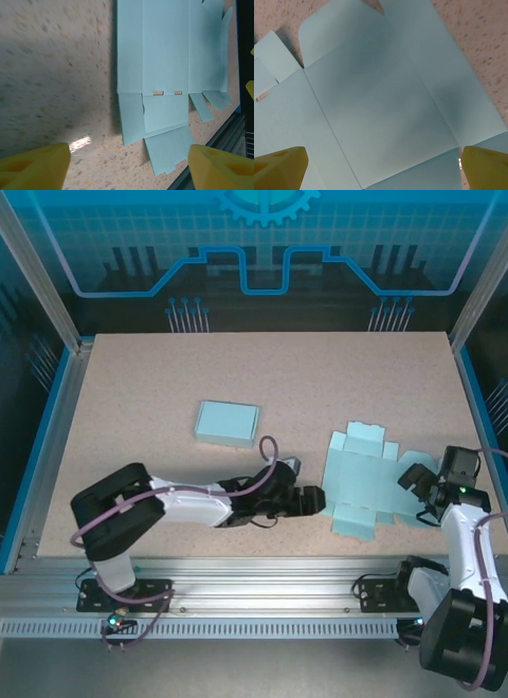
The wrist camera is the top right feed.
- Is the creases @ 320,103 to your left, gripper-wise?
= yes
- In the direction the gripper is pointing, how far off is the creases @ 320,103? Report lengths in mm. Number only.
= 76
